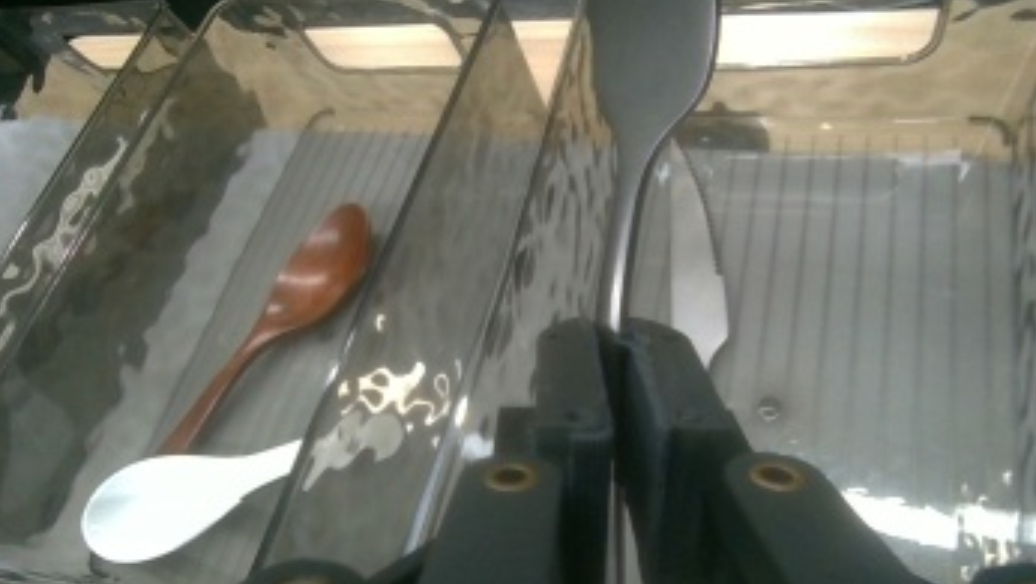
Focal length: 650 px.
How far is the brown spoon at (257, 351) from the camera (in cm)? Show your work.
True size ≈ 13.5 cm
Opposite edges: (171, 455), (366, 220)
Size in the image = √((366 - 171)² + (455 - 220)²) = 305 px
Depth = focal length · true size / size in the image = 650 · 13.5 / 305 = 28.8 cm
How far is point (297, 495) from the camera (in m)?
0.186
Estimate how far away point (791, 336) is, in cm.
23.4
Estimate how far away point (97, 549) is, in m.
0.259
